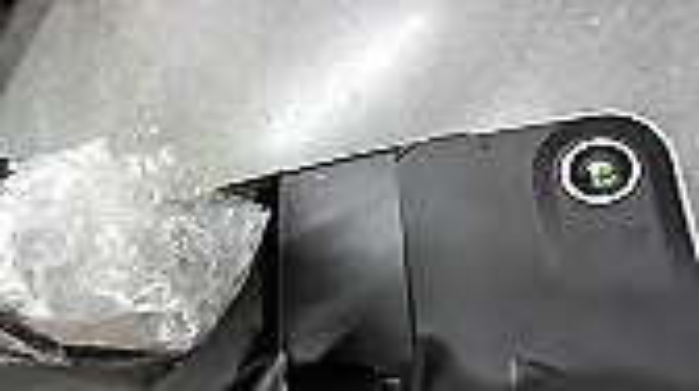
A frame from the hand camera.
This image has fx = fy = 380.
| depth to the spot at [39, 172] | 272 millimeters |
| distance from camera to the spot at [201, 280] | 301 millimeters |
| nearer of the spot at [447, 81] and the spot at [85, 122] | The spot at [447, 81] |
| the spot at [572, 106]/the spot at [613, 372] farther from lens | The spot at [572, 106] |
| depth to the spot at [468, 164] | 360 millimeters |
| 3D dist the spot at [447, 81] to the spot at [39, 172] | 569 millimeters |
